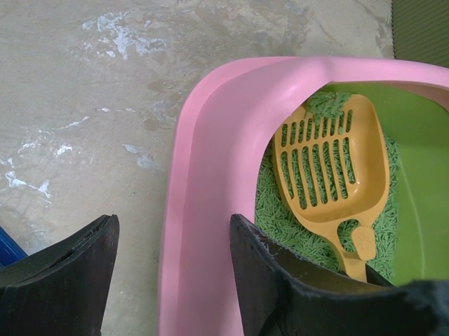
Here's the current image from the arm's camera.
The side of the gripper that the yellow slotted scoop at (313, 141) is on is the right.
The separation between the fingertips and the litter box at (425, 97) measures 243 mm.
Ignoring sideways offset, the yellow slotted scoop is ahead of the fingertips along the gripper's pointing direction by 116 mm.
